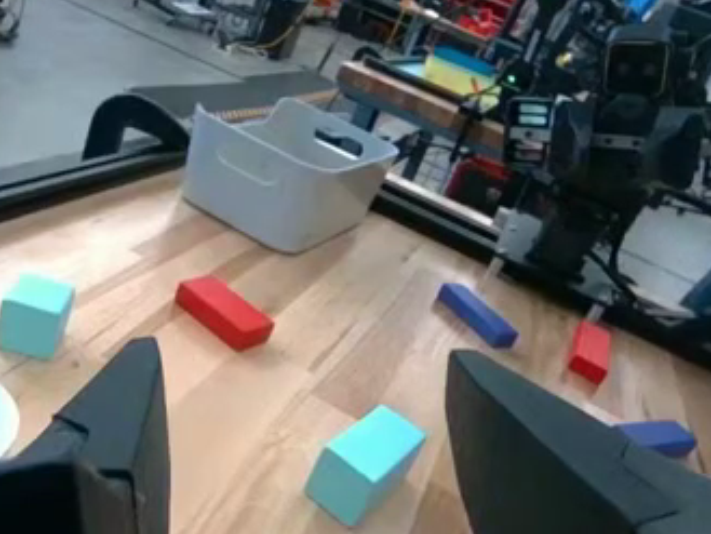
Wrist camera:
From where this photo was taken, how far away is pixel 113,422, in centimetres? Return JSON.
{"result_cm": 7.1}

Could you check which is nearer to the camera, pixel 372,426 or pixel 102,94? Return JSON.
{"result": "pixel 372,426"}

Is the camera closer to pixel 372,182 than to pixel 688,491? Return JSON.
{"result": false}

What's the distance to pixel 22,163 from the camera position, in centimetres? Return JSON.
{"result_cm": 253.9}

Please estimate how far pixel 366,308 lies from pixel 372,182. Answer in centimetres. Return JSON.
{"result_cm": 15.9}

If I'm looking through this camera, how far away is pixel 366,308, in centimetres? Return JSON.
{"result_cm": 54.2}

